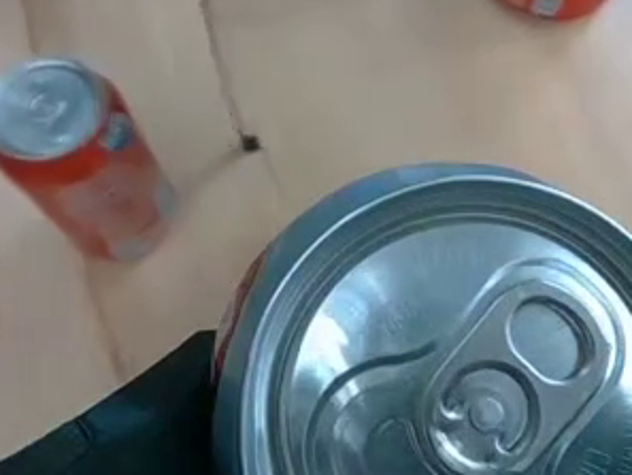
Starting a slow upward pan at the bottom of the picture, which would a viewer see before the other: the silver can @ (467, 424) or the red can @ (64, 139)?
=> the silver can
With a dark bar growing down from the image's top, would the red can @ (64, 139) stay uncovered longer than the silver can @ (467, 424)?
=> no
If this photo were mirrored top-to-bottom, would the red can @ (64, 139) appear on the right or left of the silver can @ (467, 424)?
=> left
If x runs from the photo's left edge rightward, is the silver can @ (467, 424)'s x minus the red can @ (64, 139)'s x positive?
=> yes
